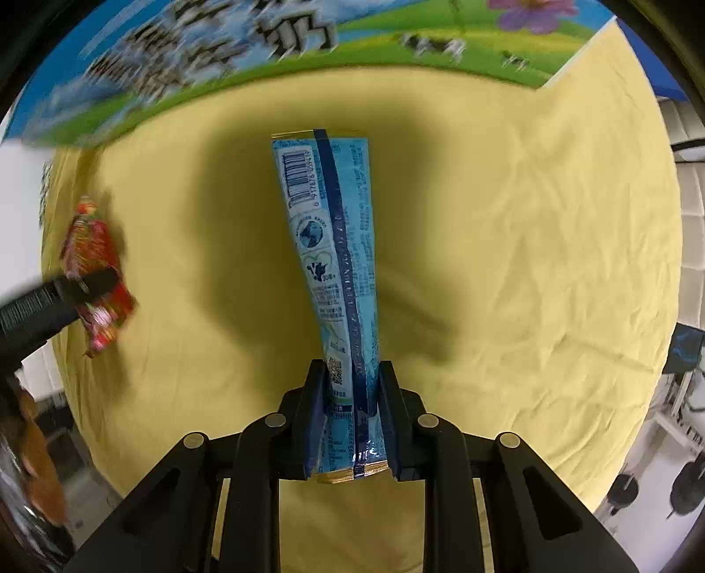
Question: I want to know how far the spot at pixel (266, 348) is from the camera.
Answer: 13.3 centimeters

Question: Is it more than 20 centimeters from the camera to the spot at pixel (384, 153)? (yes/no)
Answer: No

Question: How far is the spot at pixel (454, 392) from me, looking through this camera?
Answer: 11.9 centimeters

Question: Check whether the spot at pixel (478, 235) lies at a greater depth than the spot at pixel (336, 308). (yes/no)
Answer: Yes

